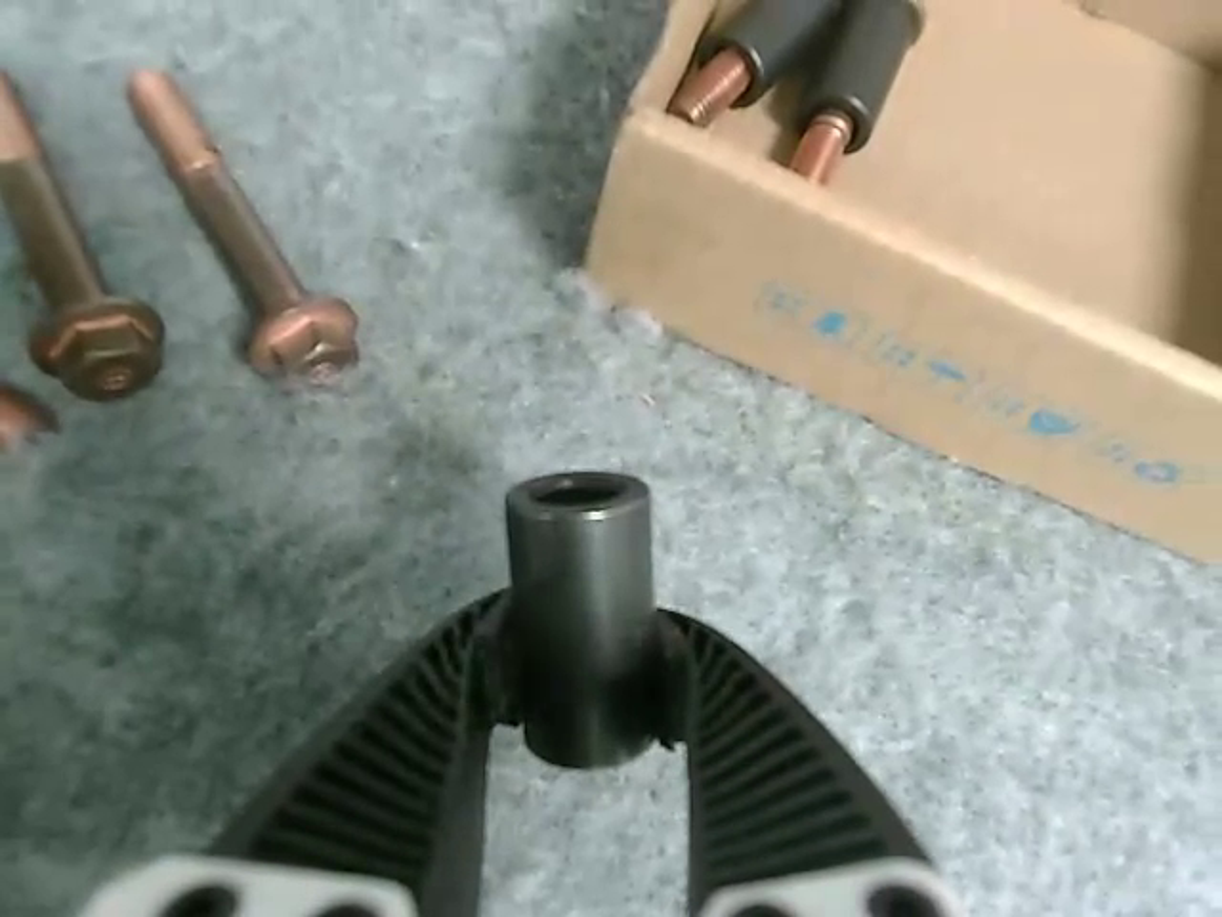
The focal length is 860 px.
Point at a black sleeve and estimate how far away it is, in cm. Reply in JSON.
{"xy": [579, 543], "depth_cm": 10.8}
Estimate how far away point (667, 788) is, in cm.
14.8
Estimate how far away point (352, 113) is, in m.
0.182
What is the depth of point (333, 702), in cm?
14.1
